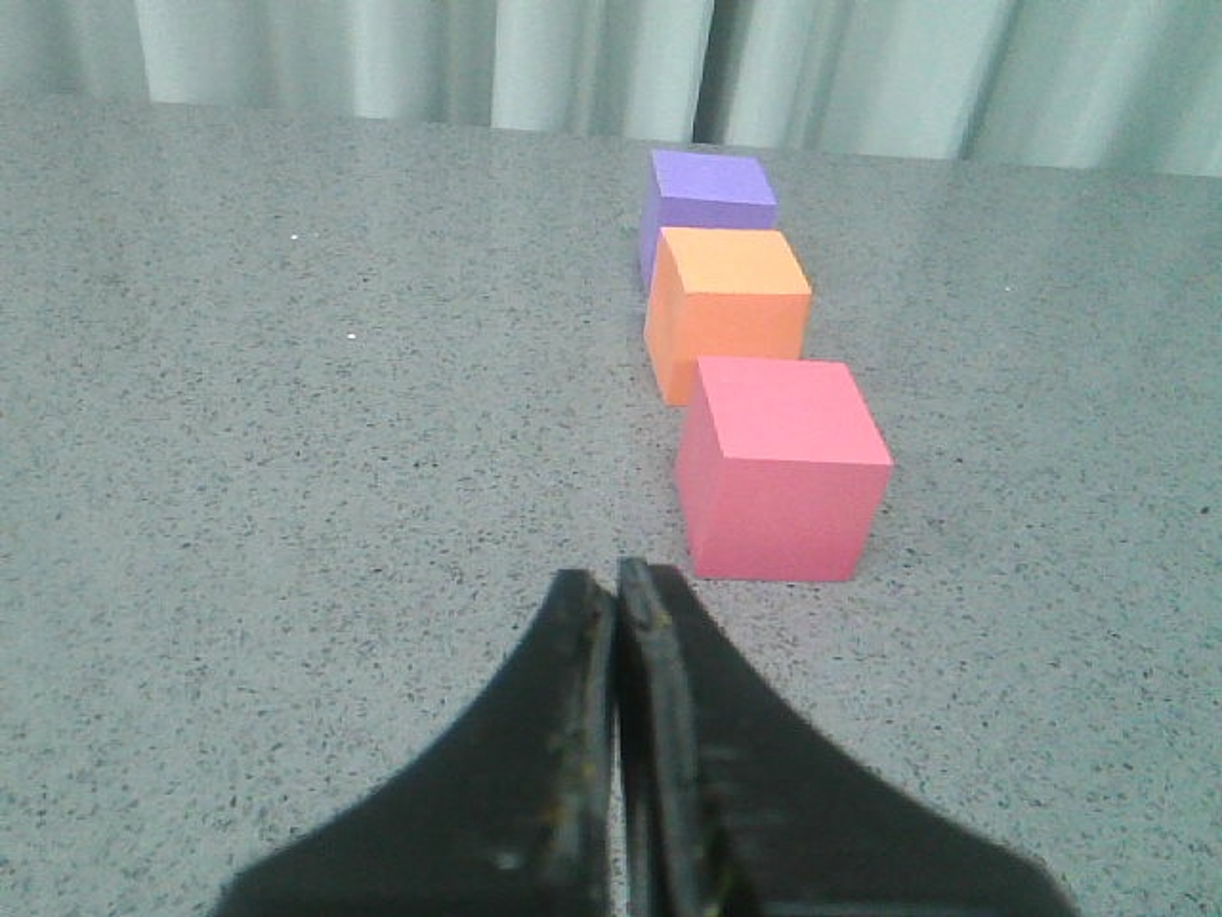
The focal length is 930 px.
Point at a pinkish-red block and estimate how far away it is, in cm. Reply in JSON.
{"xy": [783, 469], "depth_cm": 31.9}
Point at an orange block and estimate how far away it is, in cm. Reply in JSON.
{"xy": [732, 295], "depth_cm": 40.1}
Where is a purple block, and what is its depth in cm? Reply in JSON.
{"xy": [697, 190], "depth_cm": 48.4}
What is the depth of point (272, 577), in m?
0.33
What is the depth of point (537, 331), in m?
0.47
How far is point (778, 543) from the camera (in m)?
0.34
